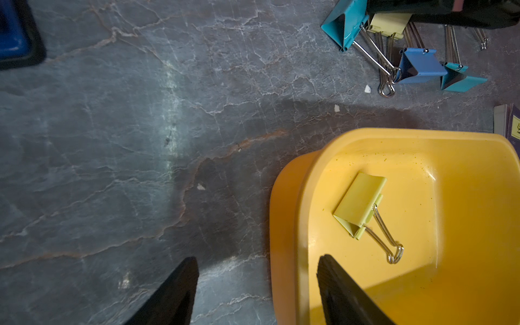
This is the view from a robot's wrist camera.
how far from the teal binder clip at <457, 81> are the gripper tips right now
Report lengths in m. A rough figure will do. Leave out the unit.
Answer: 0.32
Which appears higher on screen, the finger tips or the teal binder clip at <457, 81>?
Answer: the teal binder clip at <457, 81>
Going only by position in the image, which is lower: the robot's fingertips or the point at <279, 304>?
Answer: the point at <279, 304>
